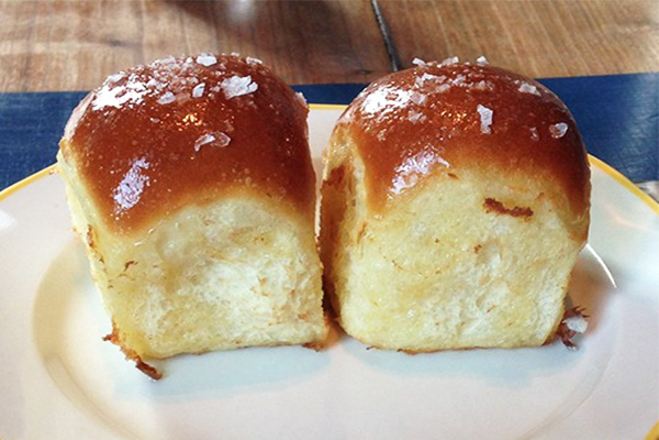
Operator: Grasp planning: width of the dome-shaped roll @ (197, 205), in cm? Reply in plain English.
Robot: About 5.3 cm.
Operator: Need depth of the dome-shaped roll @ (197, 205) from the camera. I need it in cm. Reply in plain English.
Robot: 26.3 cm or so.
